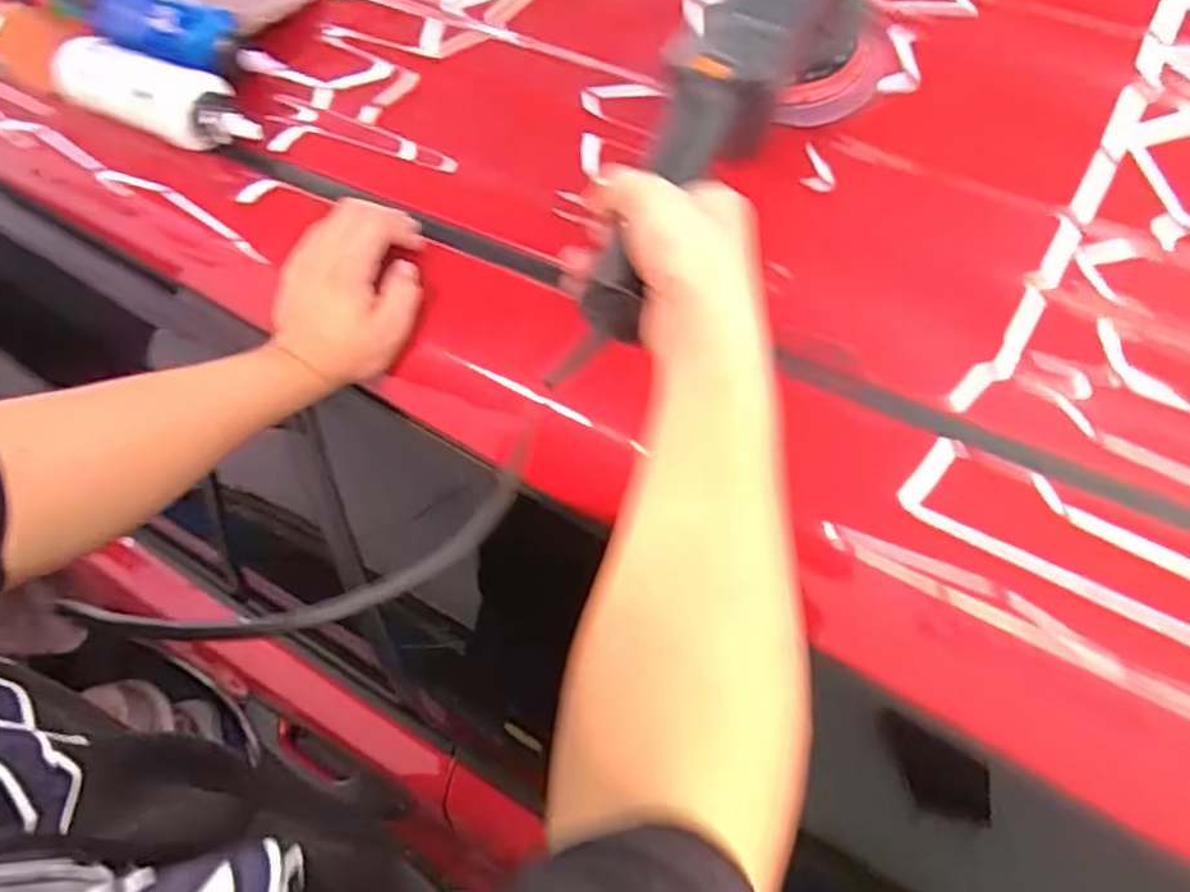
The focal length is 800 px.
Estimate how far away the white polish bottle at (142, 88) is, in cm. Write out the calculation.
Edges: (51, 63), (260, 133)
Real size ≈ 18.7 cm
Apparent size = √((260 - 51)² + (133 - 63)²) = 220 px
Depth = focal length × real size / apparent size = 800 × 18.7 / 220 = 68.0 cm
